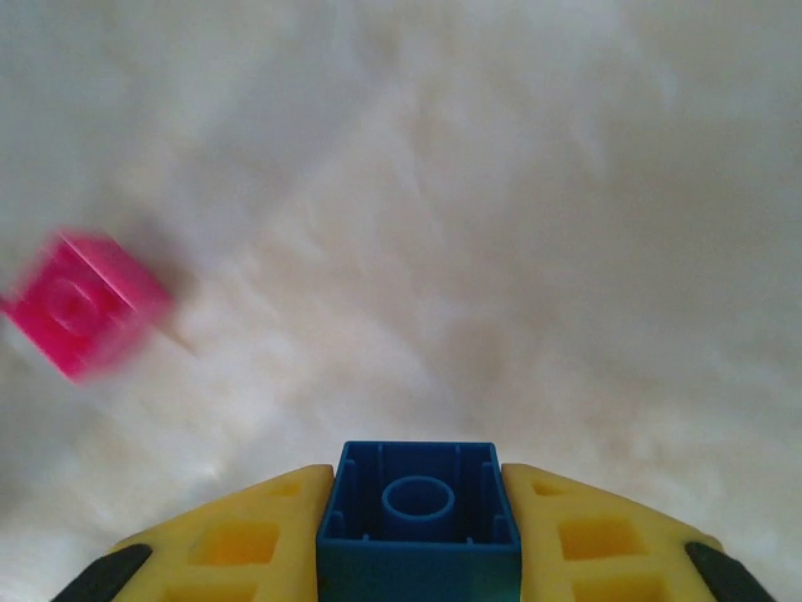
Confirm or deny: the pink lego at pixel column 90, row 304 is wider than 9 centimeters.
No.
What's the camera depth reading for the blue lego at pixel column 419, row 527? [centimeters]
~8.0 centimeters.
How far from the camera would you say the pink lego at pixel column 90, row 304 is? [centimeters]
~14.1 centimeters.
